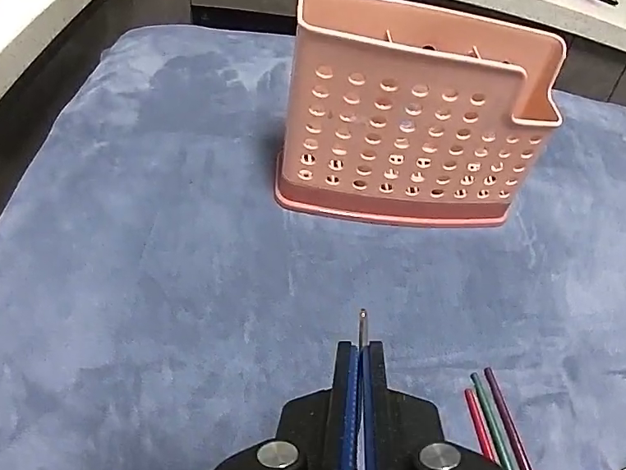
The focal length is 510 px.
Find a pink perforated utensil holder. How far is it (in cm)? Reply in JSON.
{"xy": [421, 114], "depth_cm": 30.3}
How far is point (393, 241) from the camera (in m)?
0.364
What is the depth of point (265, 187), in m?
0.373
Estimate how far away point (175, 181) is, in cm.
36.0
